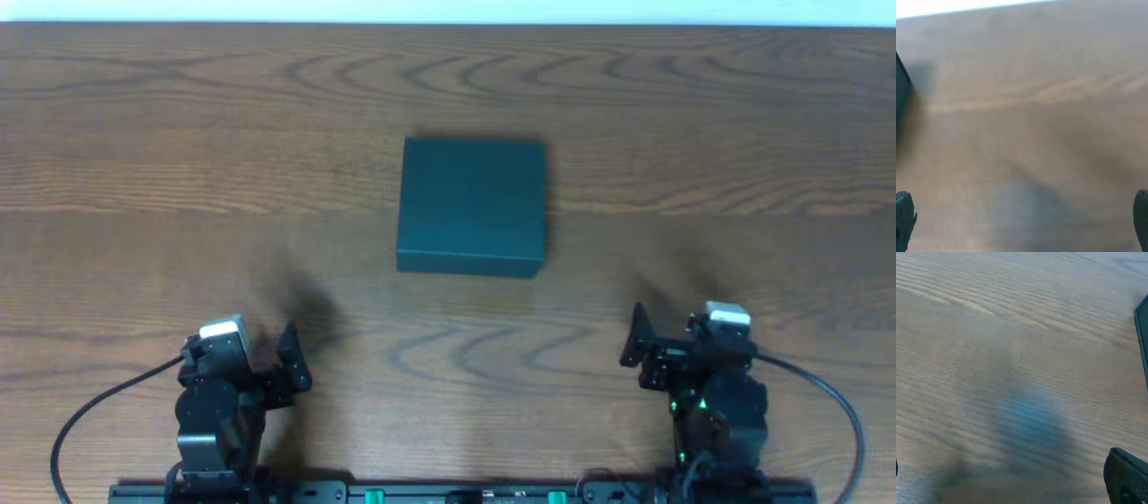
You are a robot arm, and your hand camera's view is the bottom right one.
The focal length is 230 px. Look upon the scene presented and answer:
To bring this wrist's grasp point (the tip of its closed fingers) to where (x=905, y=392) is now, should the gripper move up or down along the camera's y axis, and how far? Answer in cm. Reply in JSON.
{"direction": "up", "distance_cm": 2.0}

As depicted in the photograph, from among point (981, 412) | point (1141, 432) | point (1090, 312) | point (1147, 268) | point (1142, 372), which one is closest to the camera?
point (981, 412)

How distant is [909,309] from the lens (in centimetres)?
26.4

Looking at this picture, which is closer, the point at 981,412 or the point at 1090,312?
the point at 981,412

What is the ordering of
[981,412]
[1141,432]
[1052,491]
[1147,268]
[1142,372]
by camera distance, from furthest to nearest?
[1147,268], [1142,372], [1141,432], [981,412], [1052,491]

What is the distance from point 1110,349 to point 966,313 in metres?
0.191

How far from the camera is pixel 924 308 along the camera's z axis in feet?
0.886

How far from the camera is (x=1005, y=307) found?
306 millimetres

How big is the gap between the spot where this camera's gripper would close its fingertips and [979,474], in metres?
0.101

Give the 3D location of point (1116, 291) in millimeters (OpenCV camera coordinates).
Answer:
(156, -144, 395)

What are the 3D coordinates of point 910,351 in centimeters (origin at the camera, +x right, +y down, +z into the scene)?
(-11.9, -2.9, 23.1)

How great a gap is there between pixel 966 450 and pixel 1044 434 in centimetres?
7.3

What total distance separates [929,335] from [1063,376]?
0.521 feet

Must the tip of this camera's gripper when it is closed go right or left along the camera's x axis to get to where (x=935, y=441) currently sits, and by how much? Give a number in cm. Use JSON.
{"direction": "left", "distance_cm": 6.3}

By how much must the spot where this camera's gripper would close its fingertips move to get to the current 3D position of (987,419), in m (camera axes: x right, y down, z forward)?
(-0.022, 0.004, 0.116)

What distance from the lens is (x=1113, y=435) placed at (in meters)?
0.235

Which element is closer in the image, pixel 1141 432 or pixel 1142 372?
pixel 1141 432

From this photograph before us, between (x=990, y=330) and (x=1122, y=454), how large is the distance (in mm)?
218

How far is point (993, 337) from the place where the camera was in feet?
0.887

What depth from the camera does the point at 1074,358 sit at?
0.928ft

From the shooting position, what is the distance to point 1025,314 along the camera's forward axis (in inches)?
12.09

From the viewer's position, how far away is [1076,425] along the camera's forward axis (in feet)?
0.757

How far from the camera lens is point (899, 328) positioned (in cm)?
24.4

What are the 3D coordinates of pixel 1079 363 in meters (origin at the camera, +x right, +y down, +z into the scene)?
(0.068, -0.017, 0.279)

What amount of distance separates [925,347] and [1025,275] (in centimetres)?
20.8

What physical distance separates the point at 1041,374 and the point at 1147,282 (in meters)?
0.324

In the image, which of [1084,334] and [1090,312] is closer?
[1084,334]
